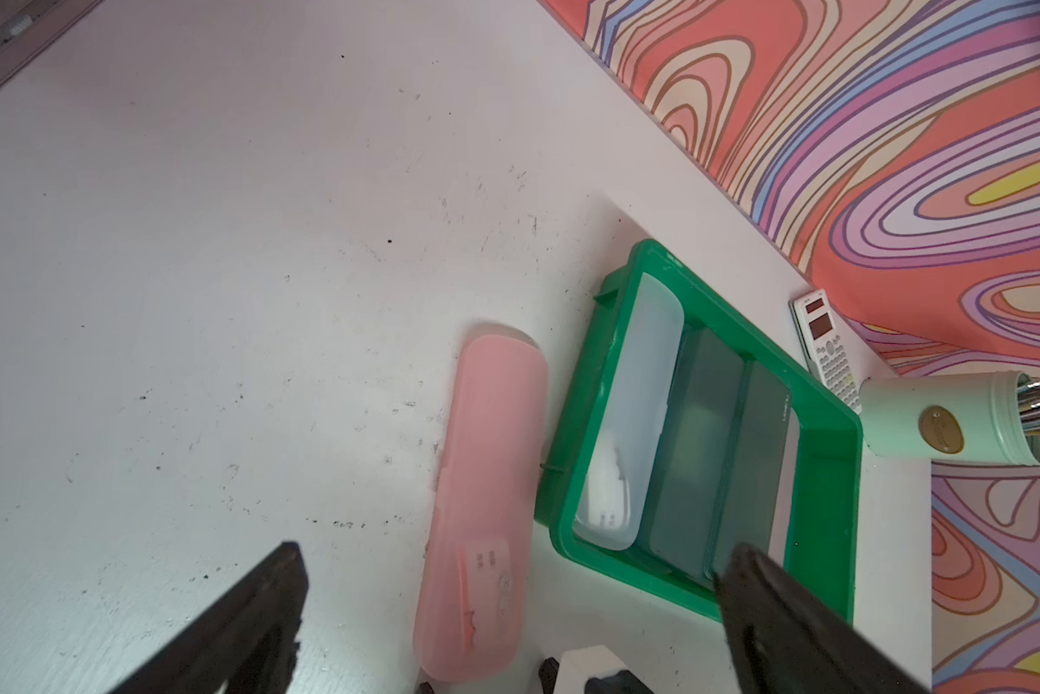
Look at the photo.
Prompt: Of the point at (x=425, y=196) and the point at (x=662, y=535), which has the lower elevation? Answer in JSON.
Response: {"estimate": "point at (x=425, y=196)"}

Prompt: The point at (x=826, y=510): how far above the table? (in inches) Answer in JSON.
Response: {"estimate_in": 1.3}

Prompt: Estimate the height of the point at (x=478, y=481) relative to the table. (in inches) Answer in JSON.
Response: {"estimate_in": 0.0}

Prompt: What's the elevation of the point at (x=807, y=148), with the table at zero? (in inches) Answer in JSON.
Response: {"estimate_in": 3.2}

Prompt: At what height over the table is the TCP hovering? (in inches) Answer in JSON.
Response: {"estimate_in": 8.6}

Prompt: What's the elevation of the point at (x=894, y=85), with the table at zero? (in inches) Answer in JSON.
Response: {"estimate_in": 6.7}

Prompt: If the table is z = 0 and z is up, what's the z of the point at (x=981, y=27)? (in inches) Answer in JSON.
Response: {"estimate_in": 9.1}

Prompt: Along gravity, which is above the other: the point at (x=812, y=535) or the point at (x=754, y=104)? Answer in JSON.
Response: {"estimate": "point at (x=754, y=104)"}

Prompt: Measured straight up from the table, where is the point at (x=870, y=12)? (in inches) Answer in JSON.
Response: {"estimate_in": 7.2}

